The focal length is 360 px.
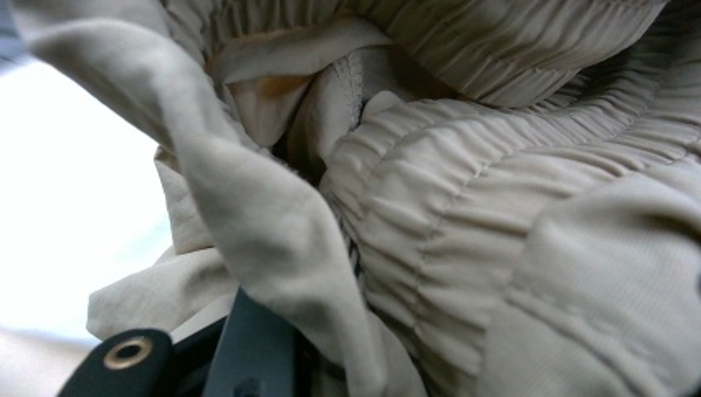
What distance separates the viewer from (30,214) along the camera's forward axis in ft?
1.203

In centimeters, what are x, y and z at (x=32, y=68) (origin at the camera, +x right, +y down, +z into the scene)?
(-44.6, -18.2, 49.9)

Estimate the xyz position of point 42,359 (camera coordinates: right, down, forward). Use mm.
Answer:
(-257, 134, 297)

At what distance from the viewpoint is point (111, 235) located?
374 mm

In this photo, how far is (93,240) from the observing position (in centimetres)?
36.6

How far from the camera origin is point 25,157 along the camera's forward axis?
40.6cm

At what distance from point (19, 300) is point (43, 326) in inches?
1.41

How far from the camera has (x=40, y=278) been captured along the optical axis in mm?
333

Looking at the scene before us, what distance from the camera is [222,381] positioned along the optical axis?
4.6 cm

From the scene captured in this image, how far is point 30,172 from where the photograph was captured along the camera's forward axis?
0.395 m

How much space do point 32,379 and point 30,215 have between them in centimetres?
16.7

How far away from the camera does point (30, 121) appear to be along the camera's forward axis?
0.439 m

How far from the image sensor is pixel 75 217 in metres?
0.377

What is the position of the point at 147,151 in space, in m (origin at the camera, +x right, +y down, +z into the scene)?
(-0.259, -0.061, 0.456)
